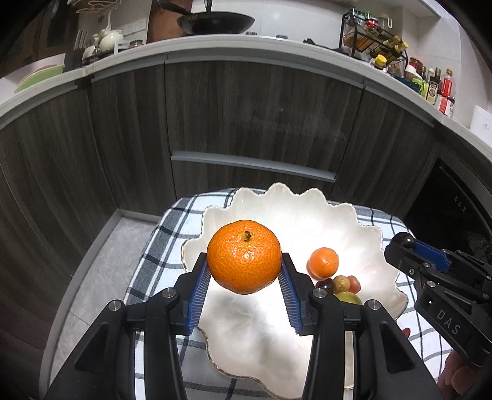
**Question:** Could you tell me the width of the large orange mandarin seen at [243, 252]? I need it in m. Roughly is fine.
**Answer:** 0.04 metres

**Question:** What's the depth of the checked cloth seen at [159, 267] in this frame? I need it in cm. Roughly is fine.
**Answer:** 23 centimetres

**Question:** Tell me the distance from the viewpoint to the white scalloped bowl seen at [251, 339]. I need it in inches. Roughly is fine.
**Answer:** 7 inches

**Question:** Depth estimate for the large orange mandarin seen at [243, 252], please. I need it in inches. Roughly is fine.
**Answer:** 4 inches

